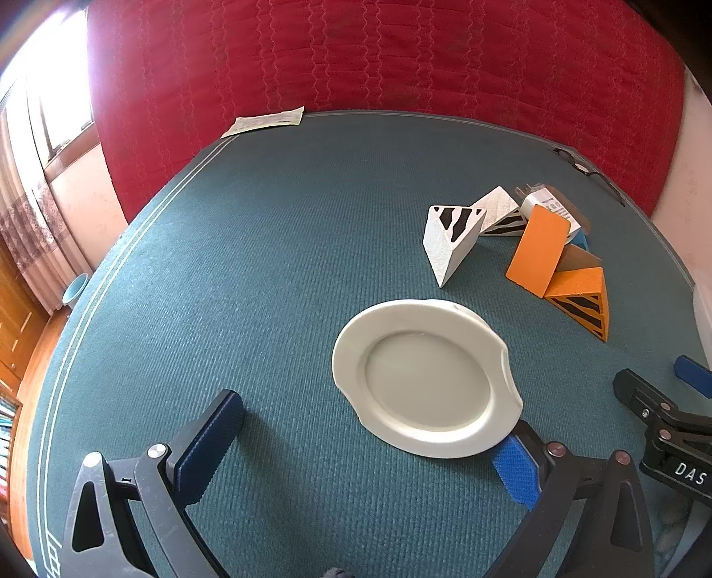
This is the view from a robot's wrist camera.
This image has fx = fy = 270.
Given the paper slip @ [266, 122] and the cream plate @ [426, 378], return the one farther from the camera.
paper slip
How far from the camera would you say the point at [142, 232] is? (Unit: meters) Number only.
0.208
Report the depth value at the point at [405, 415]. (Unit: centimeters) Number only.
9.5
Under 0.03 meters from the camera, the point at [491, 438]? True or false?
false
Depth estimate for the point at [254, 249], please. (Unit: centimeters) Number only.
17.7
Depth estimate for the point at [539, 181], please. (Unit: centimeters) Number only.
26.0
